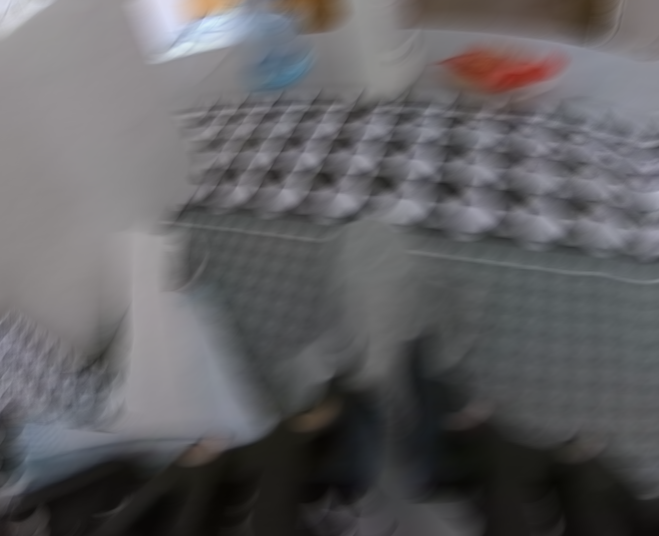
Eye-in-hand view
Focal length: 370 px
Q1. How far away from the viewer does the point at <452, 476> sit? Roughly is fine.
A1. 6 cm

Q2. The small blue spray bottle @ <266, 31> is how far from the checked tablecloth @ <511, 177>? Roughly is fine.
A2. 22 cm

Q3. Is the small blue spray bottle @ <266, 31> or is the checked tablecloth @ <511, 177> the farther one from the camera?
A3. The small blue spray bottle

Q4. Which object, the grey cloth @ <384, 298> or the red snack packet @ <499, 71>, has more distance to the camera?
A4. The red snack packet

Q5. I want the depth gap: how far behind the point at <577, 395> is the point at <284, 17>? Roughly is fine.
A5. 14 cm

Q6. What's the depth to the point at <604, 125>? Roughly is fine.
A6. 19 cm

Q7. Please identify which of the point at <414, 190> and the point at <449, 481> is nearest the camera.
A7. The point at <449, 481>

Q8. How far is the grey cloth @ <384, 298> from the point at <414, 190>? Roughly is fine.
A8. 11 cm

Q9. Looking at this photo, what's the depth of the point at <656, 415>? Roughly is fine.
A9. 10 cm

